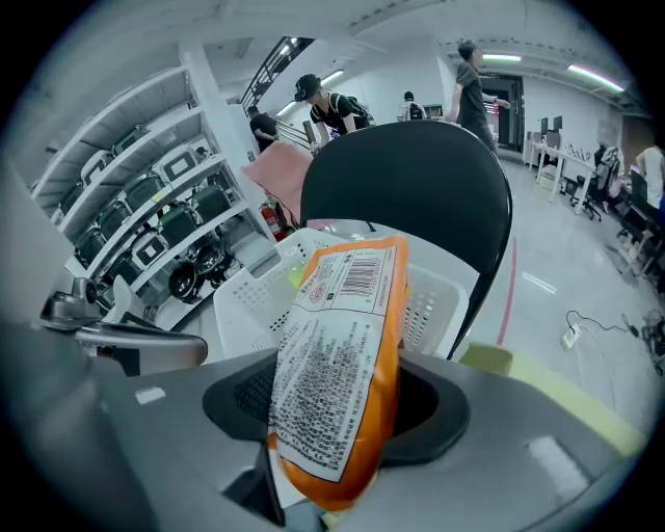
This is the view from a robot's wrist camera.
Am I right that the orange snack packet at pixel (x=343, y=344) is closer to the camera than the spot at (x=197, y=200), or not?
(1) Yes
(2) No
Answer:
(1)
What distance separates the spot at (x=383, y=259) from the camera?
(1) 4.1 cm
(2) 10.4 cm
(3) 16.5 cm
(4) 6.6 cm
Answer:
(2)
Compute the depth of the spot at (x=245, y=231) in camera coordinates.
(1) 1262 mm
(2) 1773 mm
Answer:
(2)
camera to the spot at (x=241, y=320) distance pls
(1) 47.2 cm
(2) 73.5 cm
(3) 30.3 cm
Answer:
(3)
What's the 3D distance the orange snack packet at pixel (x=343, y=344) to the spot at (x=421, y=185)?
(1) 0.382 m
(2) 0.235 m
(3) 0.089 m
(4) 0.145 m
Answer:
(2)
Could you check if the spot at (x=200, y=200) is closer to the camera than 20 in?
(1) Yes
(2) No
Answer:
(2)
